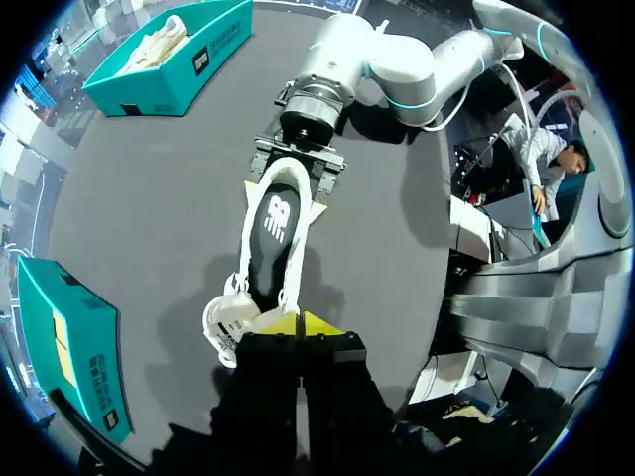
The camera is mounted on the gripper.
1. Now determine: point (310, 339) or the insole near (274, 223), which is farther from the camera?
the insole near (274, 223)
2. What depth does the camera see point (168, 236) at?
29.1 cm
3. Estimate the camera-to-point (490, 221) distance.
71.1 cm
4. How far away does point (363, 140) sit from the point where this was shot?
37.8 cm
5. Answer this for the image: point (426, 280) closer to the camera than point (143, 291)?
nope
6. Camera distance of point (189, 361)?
26.5 cm
